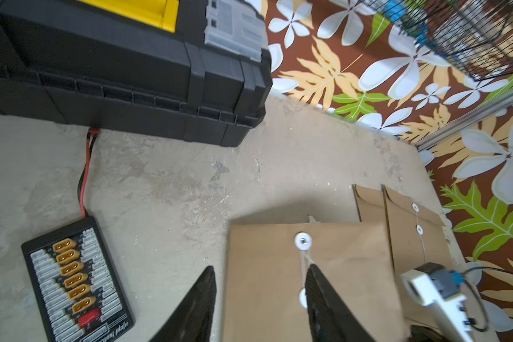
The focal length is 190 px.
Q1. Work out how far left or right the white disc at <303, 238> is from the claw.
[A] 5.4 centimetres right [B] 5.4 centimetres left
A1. A

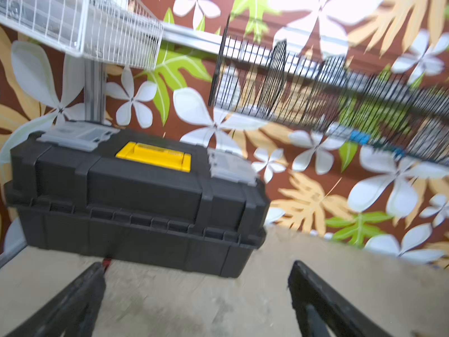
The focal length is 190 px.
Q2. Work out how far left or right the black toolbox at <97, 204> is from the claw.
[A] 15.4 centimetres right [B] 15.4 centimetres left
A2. B

